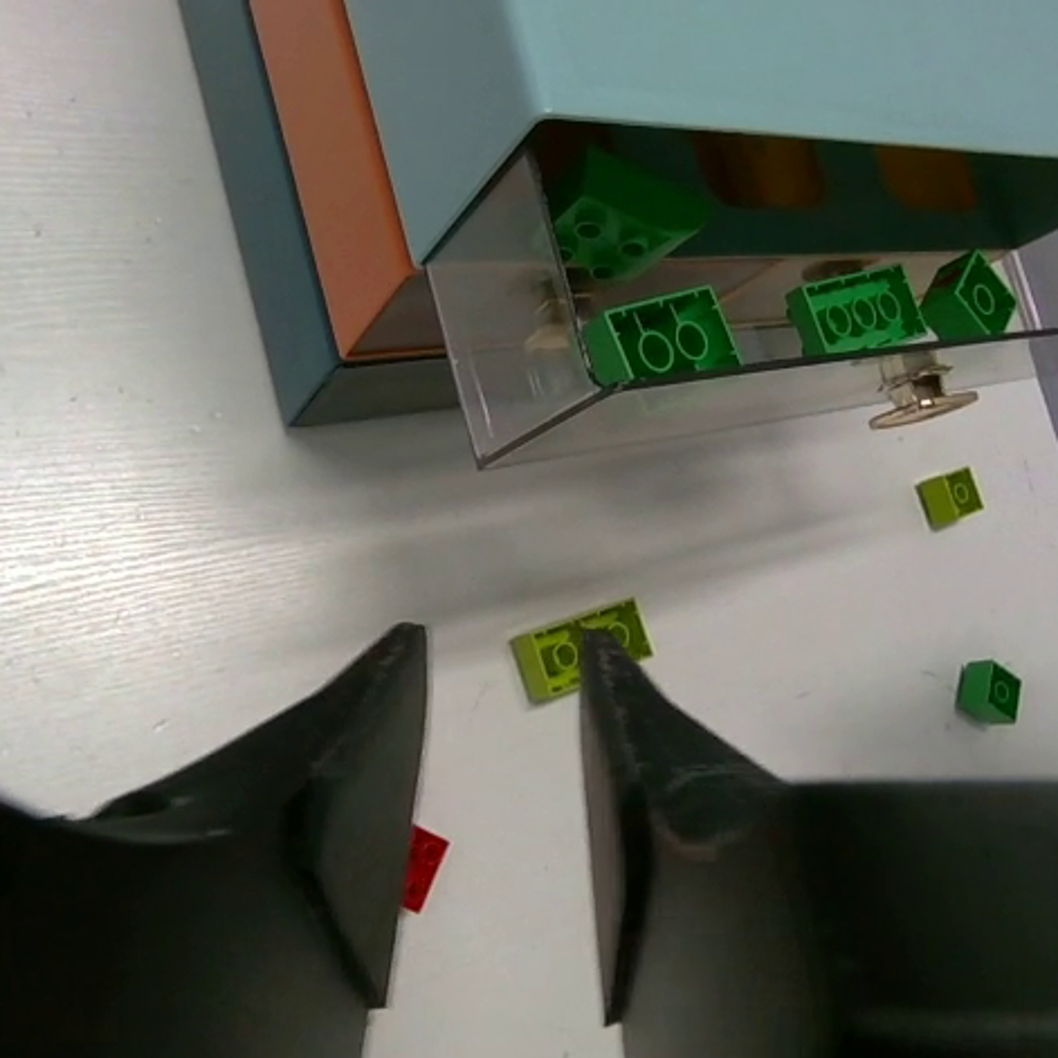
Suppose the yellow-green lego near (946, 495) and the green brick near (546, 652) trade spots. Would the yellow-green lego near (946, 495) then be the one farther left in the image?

yes

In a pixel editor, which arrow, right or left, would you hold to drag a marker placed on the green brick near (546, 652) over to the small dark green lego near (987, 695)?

right

